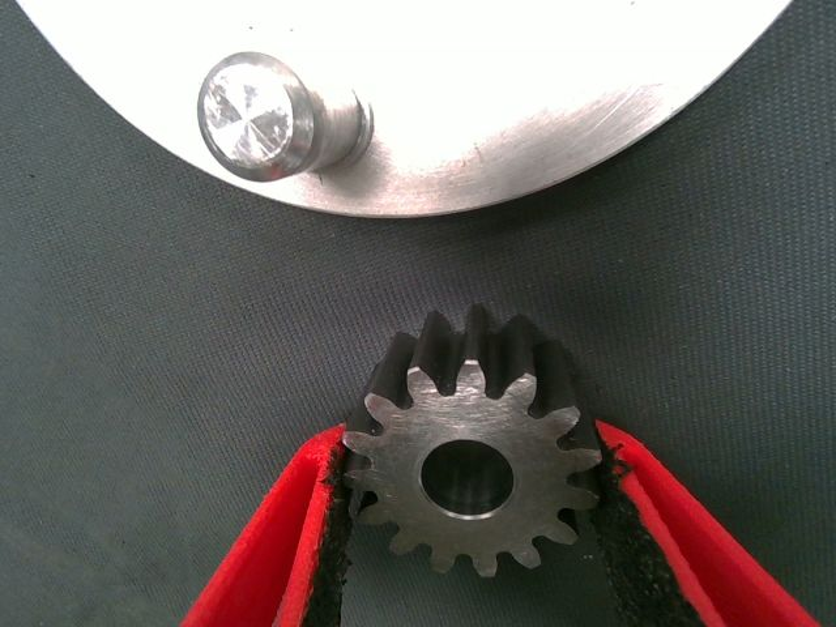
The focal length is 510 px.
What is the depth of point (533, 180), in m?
0.078
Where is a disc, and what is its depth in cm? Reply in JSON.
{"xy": [523, 90], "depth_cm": 7.4}
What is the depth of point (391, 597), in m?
0.120
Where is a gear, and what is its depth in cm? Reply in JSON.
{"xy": [469, 477], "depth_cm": 8.7}
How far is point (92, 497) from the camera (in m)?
0.123
